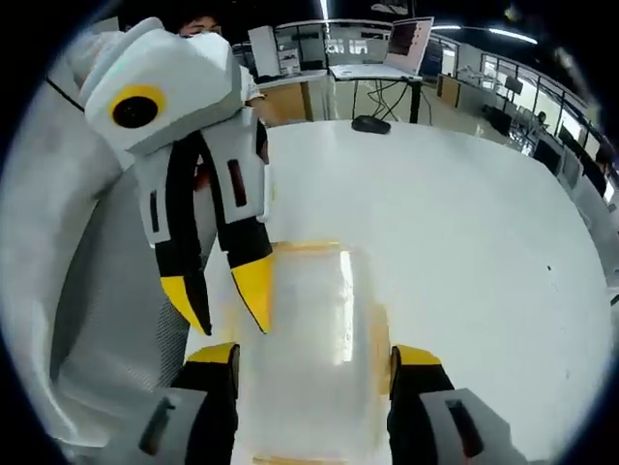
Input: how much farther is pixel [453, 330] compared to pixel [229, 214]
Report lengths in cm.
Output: around 7 cm
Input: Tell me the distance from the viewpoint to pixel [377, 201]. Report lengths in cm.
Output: around 29 cm
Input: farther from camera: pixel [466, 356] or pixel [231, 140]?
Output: pixel [466, 356]
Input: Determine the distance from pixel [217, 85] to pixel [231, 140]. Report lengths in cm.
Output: around 3 cm
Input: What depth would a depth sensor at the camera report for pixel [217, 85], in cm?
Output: around 6 cm
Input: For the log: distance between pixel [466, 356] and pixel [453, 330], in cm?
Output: around 4 cm
